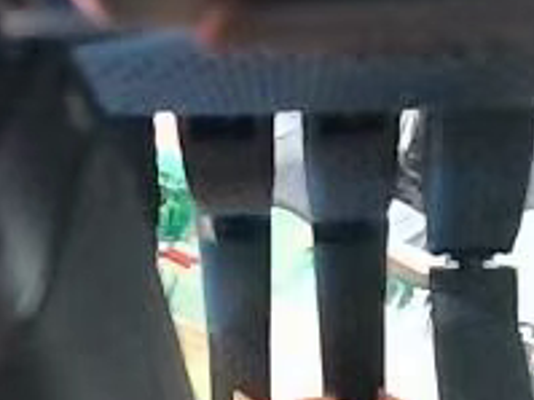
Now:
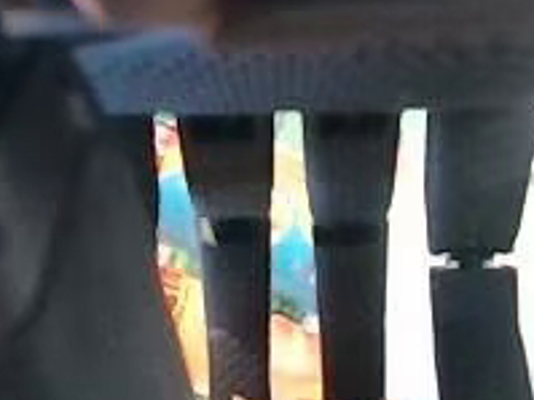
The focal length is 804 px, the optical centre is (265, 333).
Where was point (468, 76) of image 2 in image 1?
on the gripper
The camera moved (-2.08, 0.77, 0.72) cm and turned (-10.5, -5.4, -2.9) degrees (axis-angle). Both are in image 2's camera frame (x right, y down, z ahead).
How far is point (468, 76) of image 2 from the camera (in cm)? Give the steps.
In image 1: it moves with the camera, so can't triangulate
Estimated depth ≈ 6.5 cm
